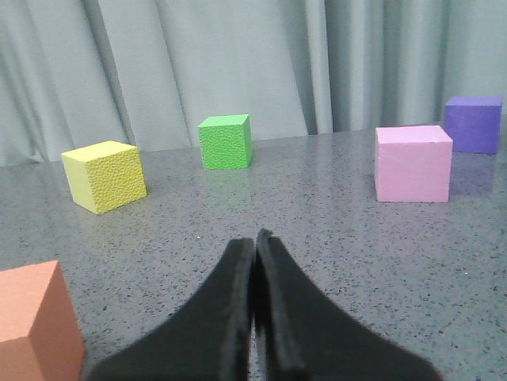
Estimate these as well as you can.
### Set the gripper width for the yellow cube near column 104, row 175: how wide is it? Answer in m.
roughly 0.086 m

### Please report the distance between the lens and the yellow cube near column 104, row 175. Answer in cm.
roughly 41.0 cm

